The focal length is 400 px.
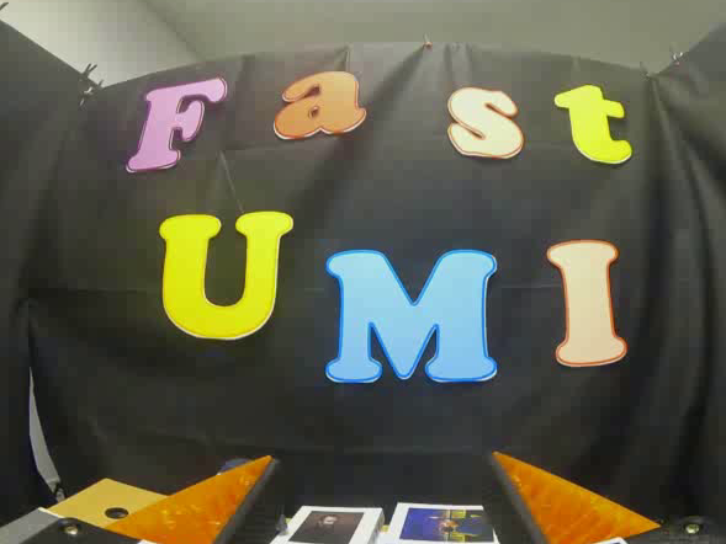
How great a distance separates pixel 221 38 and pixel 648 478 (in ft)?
9.73

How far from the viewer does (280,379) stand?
31.25 inches

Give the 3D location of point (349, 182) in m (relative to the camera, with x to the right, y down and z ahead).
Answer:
(-0.031, -0.226, 0.872)

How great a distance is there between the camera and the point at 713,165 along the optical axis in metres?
0.63

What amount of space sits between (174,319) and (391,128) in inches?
27.99

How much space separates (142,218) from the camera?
3.116ft

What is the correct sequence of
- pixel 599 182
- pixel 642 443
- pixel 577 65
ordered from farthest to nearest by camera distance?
pixel 577 65 > pixel 599 182 > pixel 642 443

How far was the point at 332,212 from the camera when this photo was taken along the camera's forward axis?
2.826ft

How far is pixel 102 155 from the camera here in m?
1.04

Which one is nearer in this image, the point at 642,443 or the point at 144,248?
the point at 642,443

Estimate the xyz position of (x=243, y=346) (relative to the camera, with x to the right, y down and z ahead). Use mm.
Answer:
(-256, 178, 823)

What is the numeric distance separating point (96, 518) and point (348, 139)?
1145mm

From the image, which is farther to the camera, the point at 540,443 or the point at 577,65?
the point at 577,65

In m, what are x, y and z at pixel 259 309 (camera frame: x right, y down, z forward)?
(-0.220, 0.089, 0.836)

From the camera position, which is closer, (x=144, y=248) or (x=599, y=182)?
(x=599, y=182)

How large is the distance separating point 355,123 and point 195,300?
60.4 cm

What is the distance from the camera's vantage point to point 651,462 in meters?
0.60

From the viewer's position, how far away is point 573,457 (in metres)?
0.65

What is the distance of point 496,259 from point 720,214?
0.54m

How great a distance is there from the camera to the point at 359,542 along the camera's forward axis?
49.8cm

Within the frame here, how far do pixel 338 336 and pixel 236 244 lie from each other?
33.6cm

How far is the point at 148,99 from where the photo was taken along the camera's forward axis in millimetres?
1083

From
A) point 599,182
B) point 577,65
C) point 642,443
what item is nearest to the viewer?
point 642,443
